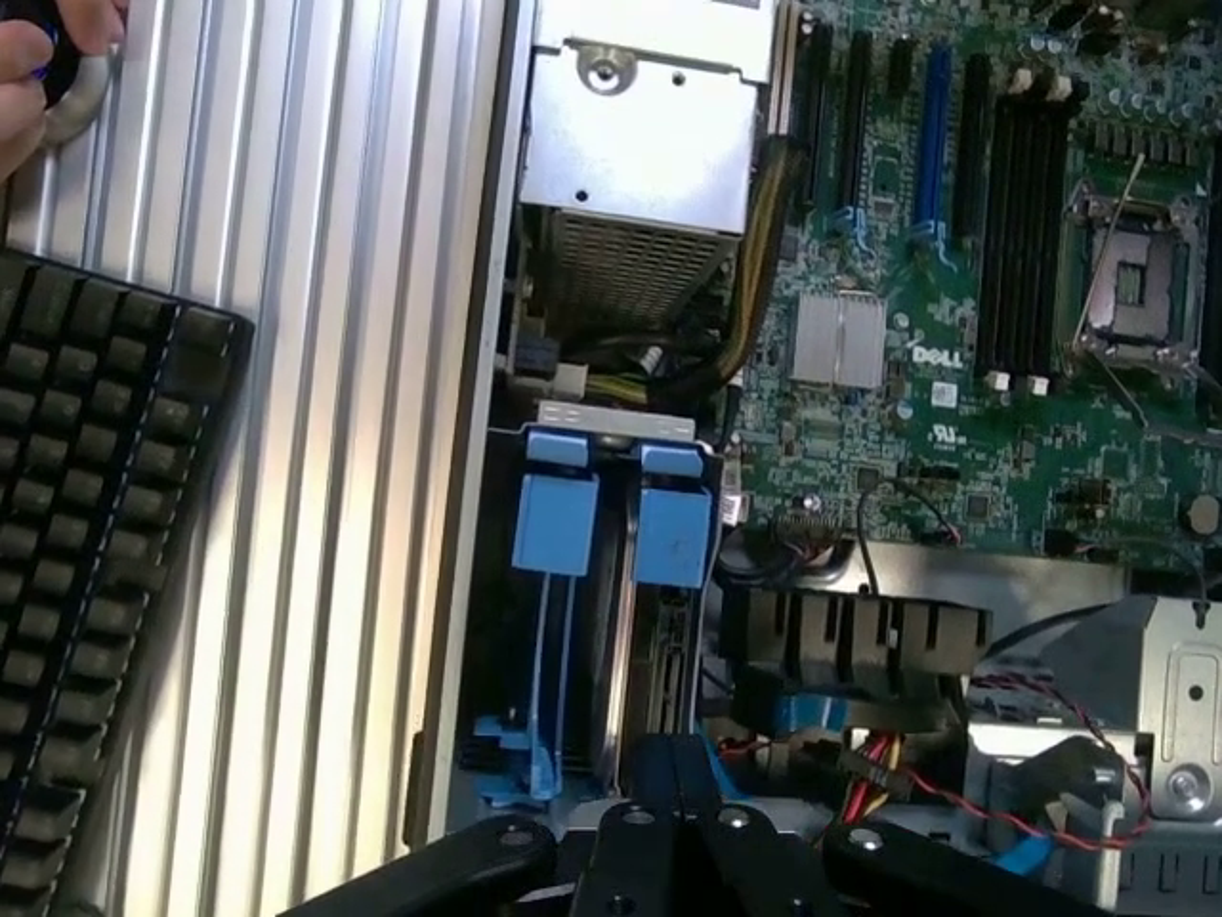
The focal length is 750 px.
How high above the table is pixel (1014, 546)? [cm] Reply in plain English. Its height is 3.4cm.
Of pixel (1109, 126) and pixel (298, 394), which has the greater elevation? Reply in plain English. Pixel (1109, 126) is higher.
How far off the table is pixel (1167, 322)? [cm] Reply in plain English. It's 3.7cm up.
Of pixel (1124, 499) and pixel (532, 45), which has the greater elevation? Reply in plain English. Pixel (532, 45) is higher.
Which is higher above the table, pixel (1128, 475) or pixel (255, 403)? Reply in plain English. Pixel (1128, 475) is higher.
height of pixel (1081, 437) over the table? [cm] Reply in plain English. Its height is 3.5cm.
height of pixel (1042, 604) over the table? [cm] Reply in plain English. Its height is 2.0cm.
